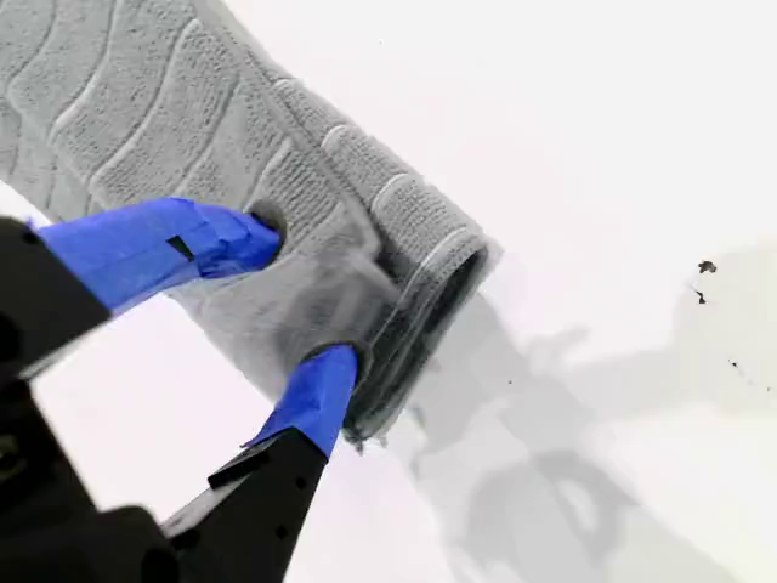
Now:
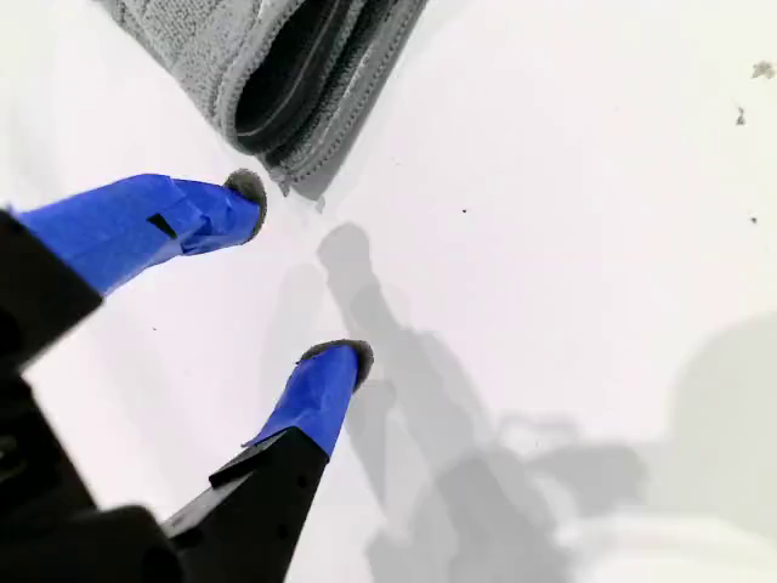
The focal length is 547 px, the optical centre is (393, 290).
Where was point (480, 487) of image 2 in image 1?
[555, 554]
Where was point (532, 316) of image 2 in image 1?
[559, 420]
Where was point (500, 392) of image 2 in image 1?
[551, 480]
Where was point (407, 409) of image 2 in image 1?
[476, 509]
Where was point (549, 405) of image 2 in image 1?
[592, 482]
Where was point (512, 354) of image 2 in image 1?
[552, 450]
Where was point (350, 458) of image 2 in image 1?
[437, 557]
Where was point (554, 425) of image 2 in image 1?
[600, 496]
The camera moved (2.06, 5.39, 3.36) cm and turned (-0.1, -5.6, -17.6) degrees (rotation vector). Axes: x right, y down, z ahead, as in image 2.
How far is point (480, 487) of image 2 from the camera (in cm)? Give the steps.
Match in image 1: (555, 554)
Lens distortion: small
Corrected for the turn = (555, 554) rotated by (0.1, 5.6, 17.6) degrees = (523, 606)
Shift in y = 606 - 487 = 119 px
Pixels from centre = 606 - 290 = 316 px
Depth = (focal length × move down - pixels from centre × move ahead) / shift = (547 × 5.39 - 316 × 3.36) / 119 = (2948.33 - 1061.76) / 119 = 1886.57 / 119 = 15.9 cm
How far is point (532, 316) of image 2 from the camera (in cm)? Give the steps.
Match in image 1: (559, 420)
Lens distortion: small
Corrected for the turn = (559, 420) rotated by (0.1, 5.6, 17.6) degrees = (569, 477)
Shift in y = 477 - 316 = 161 px
Pixels from centre = 477 - 290 = 187 px
Depth = (focal length × move down - pixels from centre × move ahead) / shift = (547 × 5.39 - 187 × 3.36) / 161 = (2948.33 - 628.32) / 161 = 2320.01 / 161 = 14.4 cm
